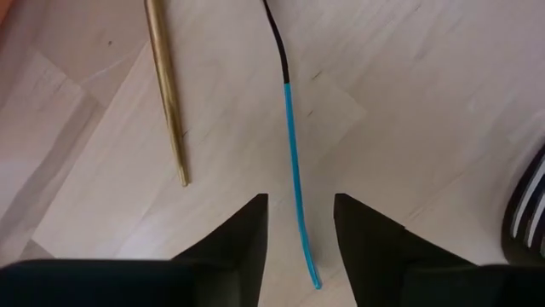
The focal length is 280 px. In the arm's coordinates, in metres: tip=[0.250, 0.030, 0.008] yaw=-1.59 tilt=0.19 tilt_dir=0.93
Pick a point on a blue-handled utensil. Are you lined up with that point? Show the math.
Blue-handled utensil: pixel (293, 153)
Going straight down, the gripper lands at: (303, 187)
Gap right in the image ≈ -0.004 m
Gap up in the image ≈ 0.016 m
Image right, in the arm's axes = (cos(yaw), sin(yaw)) = (cos(-1.59), sin(-1.59)) = (-0.019, -1.000)
Image up, in the arm's axes = (-sin(yaw), cos(yaw)) = (1.000, -0.019)
Move = gap right · image right + gap up · image up = -0.004 · (-0.019, -1.000) + 0.016 · (1.000, -0.019) = (0.016, 0.004) m
Target = tip + move = (0.250, 0.030) + (0.016, 0.004) = (0.266, 0.034) m
Distance to move = √(0.016² + 0.004²) = 0.016 m
Lined up (within 0.02 m)? 0.016 < 0.02, so yes
